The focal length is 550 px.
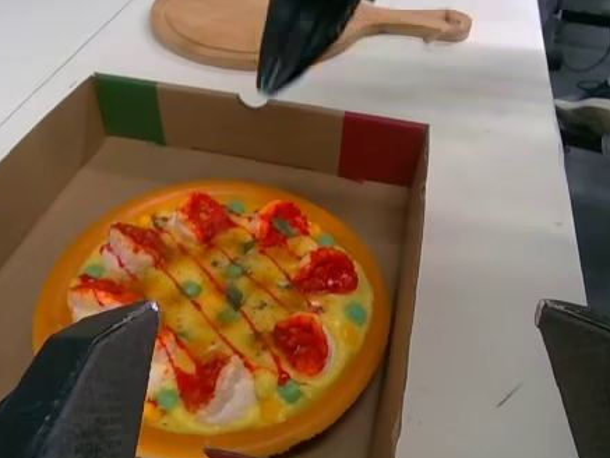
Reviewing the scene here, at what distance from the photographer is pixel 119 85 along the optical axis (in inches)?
13.70

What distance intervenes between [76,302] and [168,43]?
282 millimetres

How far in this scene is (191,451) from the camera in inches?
8.19

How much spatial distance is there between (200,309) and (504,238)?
0.614 feet

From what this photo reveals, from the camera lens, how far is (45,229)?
311mm

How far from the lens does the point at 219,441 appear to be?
0.21m

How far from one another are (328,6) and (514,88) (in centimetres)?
25.7

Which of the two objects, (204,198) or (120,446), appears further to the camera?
(204,198)

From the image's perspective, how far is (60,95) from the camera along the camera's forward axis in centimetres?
41.3

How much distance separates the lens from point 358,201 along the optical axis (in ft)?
1.11

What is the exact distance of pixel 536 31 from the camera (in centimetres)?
52.9

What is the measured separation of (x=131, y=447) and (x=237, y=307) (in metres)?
0.17

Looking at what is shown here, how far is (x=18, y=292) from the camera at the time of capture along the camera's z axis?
0.28 m

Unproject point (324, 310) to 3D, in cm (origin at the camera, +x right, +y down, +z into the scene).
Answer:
(0.9, 3.9, 25.7)

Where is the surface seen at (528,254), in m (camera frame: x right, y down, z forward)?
(0.130, 0.015, 0.320)

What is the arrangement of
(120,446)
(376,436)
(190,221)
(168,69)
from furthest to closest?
1. (168,69)
2. (190,221)
3. (376,436)
4. (120,446)

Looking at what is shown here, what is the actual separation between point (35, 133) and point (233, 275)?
0.491 ft

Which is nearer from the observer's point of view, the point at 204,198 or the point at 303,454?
the point at 303,454

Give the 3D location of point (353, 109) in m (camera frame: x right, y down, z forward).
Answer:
(0.037, -0.088, 0.418)

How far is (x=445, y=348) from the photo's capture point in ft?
0.89

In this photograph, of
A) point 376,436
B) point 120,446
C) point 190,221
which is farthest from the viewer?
point 190,221

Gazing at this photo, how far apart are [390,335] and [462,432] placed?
0.06 meters
